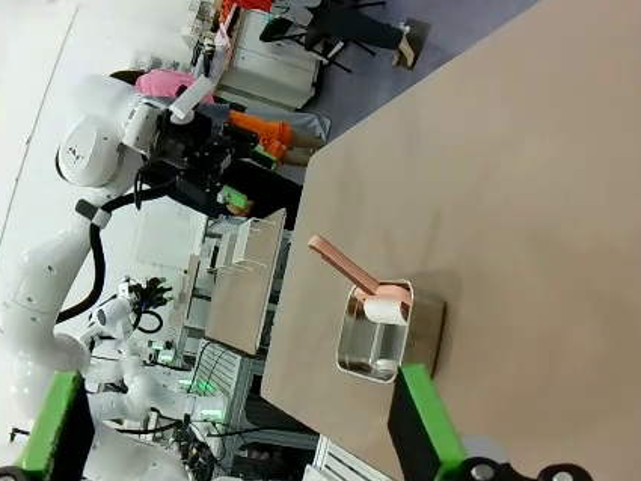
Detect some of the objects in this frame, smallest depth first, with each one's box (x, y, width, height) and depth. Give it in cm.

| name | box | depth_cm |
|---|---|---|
| pink brush | [308, 235, 104, 91] | 68.9 |
| white cylinder | [363, 296, 46, 30] | 70.1 |
| metal container | [336, 280, 110, 103] | 77.0 |
| white cabinet | [216, 12, 105, 98] | 408.5 |

